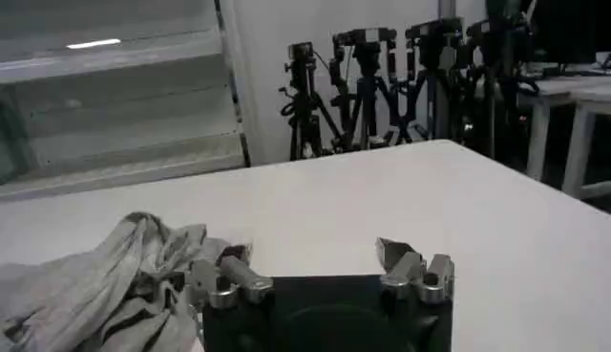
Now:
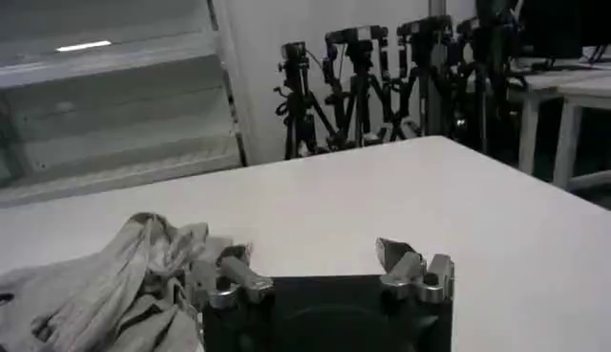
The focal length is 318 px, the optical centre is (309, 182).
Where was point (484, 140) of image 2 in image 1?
[492, 145]
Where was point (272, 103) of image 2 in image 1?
[277, 104]
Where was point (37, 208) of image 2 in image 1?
[38, 203]
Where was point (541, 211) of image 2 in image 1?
[554, 220]
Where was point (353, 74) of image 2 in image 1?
[360, 76]
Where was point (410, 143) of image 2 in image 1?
[417, 146]
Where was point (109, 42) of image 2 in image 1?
[118, 40]
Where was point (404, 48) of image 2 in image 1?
[412, 50]
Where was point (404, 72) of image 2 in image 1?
[412, 74]
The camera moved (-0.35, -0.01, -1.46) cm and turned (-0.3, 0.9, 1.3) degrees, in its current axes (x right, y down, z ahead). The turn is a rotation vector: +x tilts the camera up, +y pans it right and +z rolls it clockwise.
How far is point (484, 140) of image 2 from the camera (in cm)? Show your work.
Same point in image 1: (492, 145)
Lens distortion: small
Corrected for the turn = (492, 145) rotated by (0.3, -0.9, -1.3) degrees = (485, 140)
Disparity in x = 485 − 484 = 1 px, too small to triangulate
Depth ≈ 129.1 cm
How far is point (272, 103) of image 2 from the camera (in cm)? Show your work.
Same point in image 1: (277, 104)
Lens distortion: small
Corrected for the turn = (277, 104) rotated by (0.3, -0.9, -1.3) degrees = (270, 103)
Disparity in x = 270 − 272 = -2 px, too small to triangulate
Depth ≈ 159.4 cm
